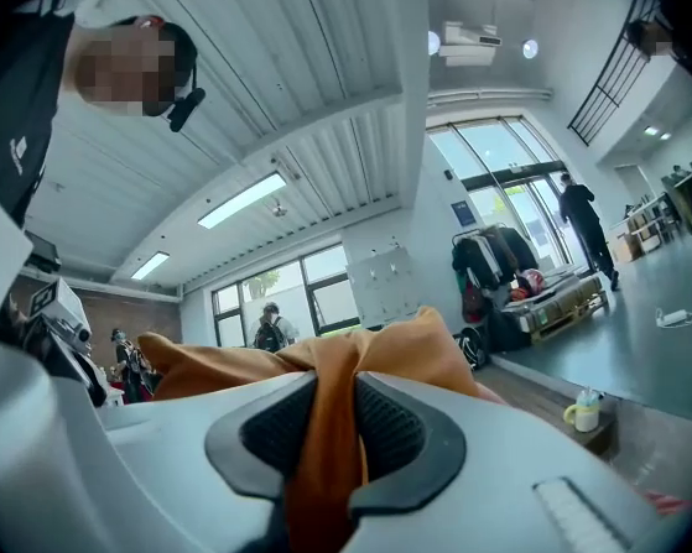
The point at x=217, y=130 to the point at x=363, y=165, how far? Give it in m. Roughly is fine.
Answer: 1.77 m
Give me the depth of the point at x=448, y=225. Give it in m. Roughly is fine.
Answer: 2.84 m
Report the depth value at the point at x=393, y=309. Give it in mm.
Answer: 2398 mm
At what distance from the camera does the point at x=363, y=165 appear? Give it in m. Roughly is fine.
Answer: 2.31 m
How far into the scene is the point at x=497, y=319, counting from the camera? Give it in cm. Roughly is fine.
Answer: 155 cm
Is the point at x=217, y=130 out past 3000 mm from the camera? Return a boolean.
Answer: False
